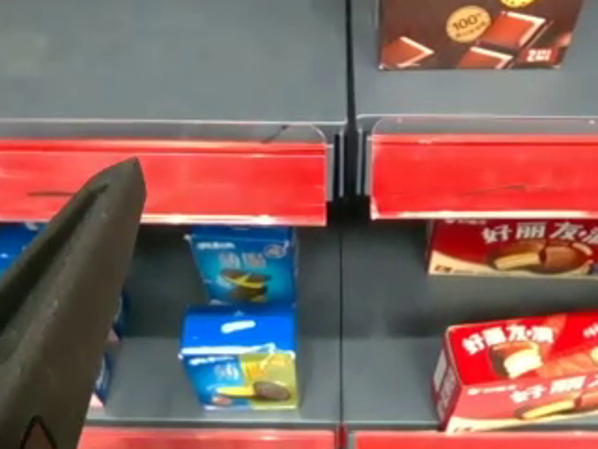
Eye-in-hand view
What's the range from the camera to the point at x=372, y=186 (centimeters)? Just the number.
29.5
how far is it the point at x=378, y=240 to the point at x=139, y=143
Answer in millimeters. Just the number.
533
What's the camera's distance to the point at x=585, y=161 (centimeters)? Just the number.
29.1
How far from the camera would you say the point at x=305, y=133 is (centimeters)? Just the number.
28.7
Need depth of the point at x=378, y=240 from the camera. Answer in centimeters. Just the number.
78.3
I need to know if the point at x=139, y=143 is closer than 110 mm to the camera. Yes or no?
No
